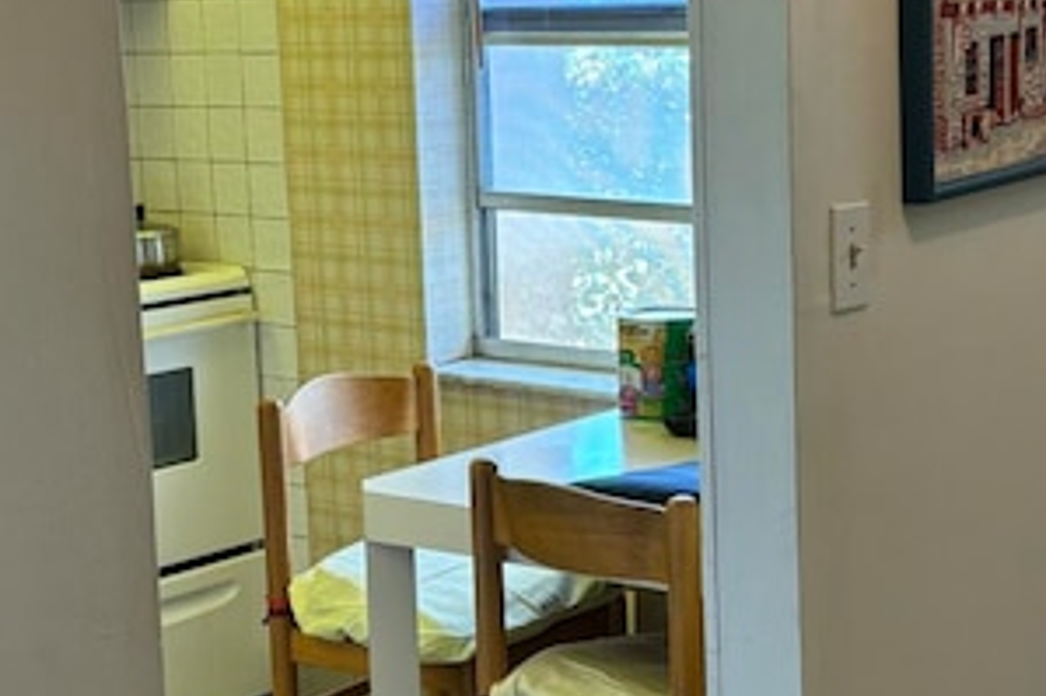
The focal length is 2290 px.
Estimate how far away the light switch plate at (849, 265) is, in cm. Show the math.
Opposite edges: (850, 203), (849, 313)
Actual size ~ 12.0 cm
Size in the image = sqrt((850 - 849)**2 + (313 - 203)**2) = 110 px
Distance from the camera = focal length * actual size / size in the image = 2290 * 12.0 / 110 = 249.8 cm
